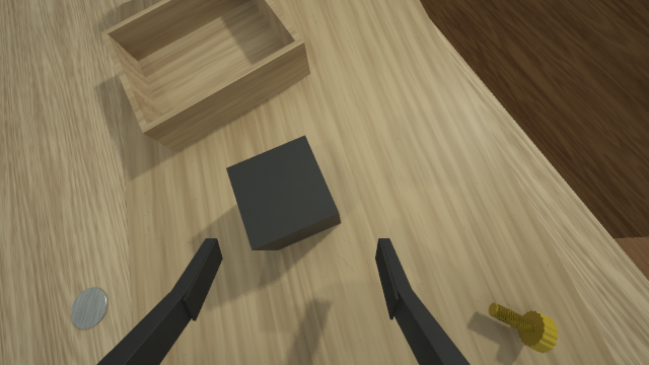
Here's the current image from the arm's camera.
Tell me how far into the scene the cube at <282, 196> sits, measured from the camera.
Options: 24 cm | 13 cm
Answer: 13 cm
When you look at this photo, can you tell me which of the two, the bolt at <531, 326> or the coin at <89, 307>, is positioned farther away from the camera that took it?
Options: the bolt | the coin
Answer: the coin
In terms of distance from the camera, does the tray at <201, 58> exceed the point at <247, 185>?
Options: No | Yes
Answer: Yes
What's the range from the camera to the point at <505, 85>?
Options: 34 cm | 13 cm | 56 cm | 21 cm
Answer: 56 cm
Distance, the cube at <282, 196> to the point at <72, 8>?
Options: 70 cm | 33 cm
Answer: 33 cm
